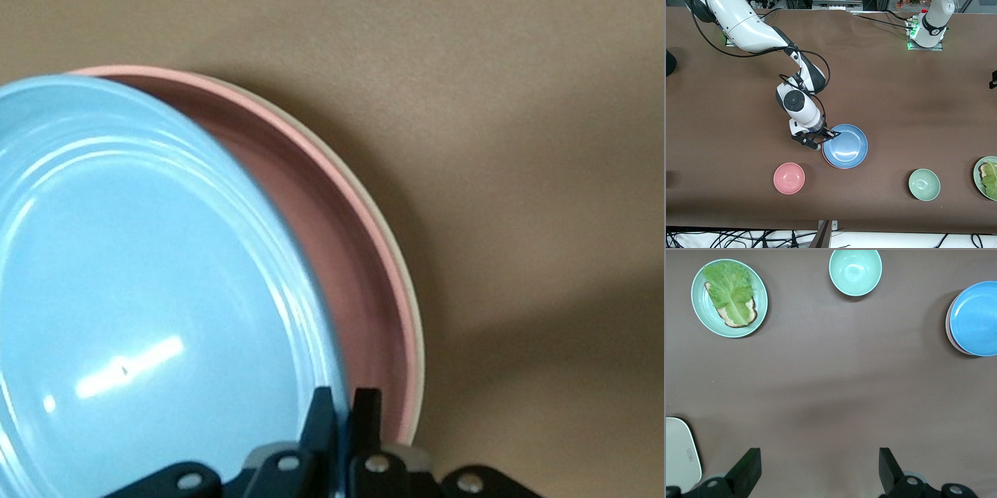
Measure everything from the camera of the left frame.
Is the spot at 569,490 further back in the scene than the spot at 334,234? (Y/N)
Y
distance camera the spot at 205,481
No need to be exact.
The depth is 12 cm.
Estimate how far from the lens the salmon-pink plate at pixel 341,260 is. No need to be exact.
Around 17 cm.
